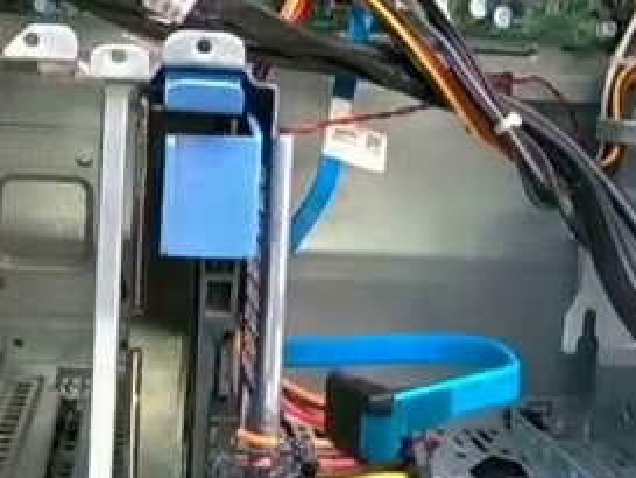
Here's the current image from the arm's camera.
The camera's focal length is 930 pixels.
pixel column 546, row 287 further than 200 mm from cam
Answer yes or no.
Yes
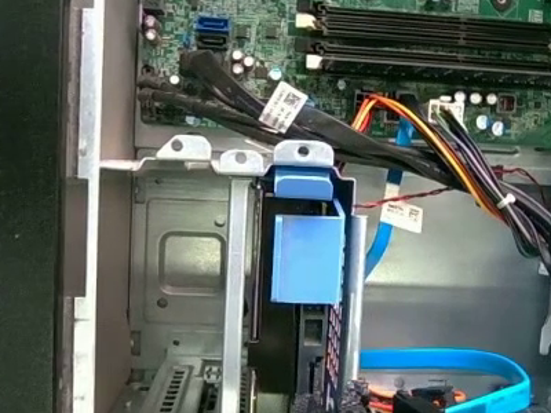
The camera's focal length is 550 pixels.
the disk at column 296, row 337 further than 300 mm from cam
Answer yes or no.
No
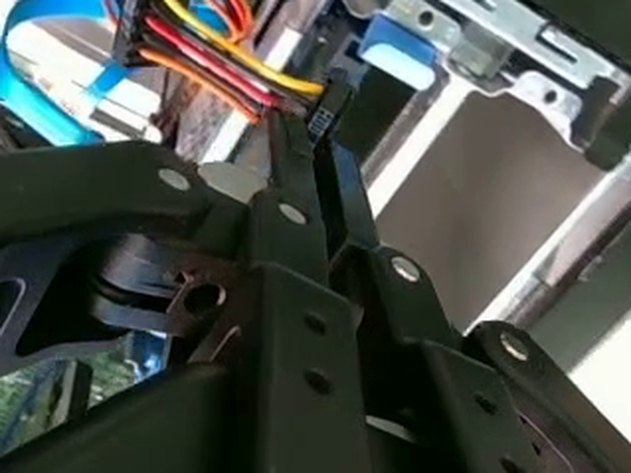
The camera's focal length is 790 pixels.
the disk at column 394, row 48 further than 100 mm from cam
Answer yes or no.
Yes
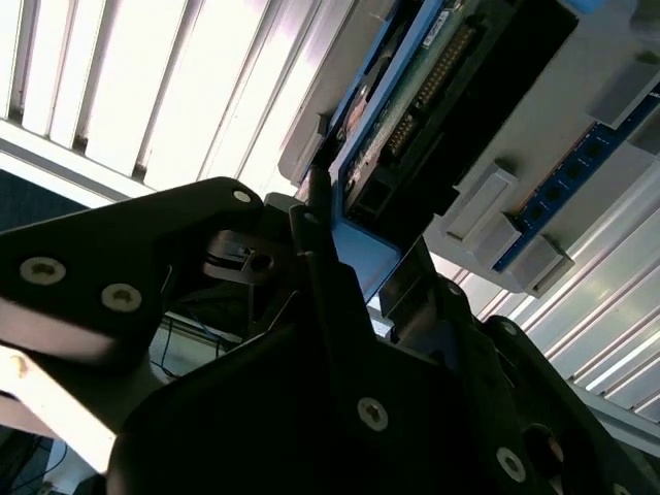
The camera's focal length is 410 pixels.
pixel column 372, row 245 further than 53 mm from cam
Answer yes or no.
Yes
